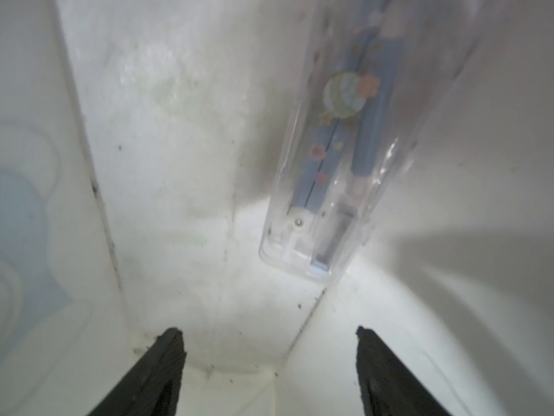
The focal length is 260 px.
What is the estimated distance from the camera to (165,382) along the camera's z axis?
81 millimetres

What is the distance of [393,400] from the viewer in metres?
0.072

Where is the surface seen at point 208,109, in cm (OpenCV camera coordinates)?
(-2.7, -3.7, 10.1)

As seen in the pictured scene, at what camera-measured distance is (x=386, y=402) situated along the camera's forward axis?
7.7 cm

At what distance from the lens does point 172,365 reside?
86mm

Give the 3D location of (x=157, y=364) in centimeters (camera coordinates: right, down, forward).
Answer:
(-3.5, 4.3, 7.6)

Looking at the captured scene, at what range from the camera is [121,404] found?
62 millimetres

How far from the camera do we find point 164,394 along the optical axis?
82mm

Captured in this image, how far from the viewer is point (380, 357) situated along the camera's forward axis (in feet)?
0.264

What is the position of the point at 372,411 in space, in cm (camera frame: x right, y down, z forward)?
(3.1, 6.1, 8.6)

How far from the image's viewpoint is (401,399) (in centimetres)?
6.7

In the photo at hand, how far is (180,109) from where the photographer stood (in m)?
0.100
